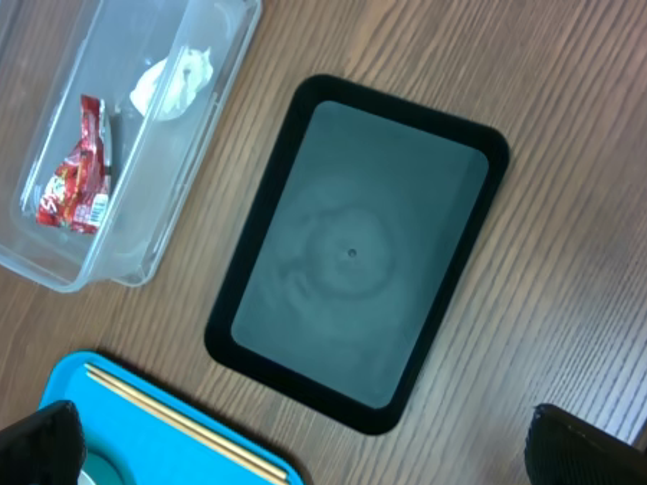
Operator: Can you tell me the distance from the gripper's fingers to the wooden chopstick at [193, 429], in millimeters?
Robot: 407
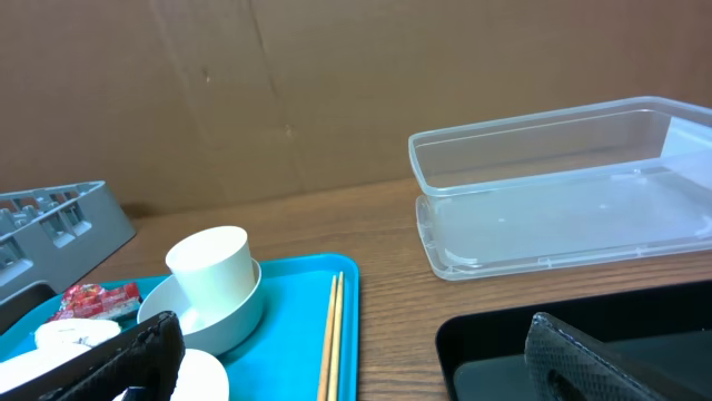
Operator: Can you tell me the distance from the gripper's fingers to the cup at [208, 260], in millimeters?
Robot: 283
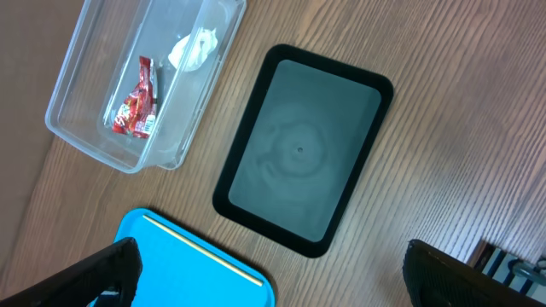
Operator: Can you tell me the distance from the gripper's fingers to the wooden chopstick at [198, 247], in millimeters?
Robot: 413
